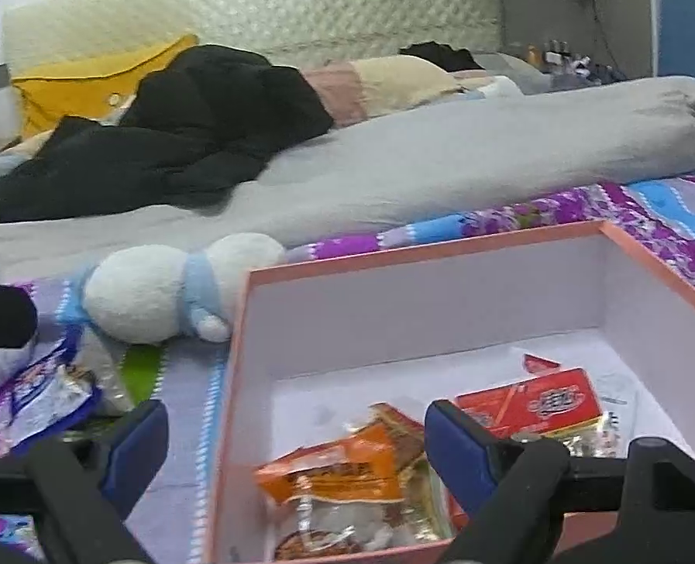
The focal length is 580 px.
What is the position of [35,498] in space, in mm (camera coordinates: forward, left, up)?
(76, 48, -34)

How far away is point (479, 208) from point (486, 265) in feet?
0.891

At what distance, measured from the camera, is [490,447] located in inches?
3.76

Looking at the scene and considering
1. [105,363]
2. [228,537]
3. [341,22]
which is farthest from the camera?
[341,22]

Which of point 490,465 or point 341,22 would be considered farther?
point 341,22

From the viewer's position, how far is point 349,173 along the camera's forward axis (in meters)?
0.865

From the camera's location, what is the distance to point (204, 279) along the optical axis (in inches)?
22.02

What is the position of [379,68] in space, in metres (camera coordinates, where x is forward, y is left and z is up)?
(1.280, -0.080, 0.497)

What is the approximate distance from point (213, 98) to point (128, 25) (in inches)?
41.45

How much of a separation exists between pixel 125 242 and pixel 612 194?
0.715m

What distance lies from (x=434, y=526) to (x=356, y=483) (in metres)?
0.061

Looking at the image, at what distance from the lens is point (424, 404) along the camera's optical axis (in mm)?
479

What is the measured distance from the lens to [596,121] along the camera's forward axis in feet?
2.938

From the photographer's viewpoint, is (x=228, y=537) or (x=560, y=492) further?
(x=228, y=537)

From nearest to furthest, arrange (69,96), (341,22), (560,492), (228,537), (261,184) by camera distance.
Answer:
(560,492), (228,537), (261,184), (69,96), (341,22)

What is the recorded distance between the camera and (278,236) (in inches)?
27.99

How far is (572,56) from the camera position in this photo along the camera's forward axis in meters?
2.034

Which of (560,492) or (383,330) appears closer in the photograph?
(560,492)

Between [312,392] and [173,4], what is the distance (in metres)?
1.709

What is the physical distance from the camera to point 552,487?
0.255ft

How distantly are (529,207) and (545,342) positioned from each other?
0.239 meters

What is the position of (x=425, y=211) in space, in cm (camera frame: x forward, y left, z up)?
(73.4, -10.1, 9.0)

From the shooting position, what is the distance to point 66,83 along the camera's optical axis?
165.6cm
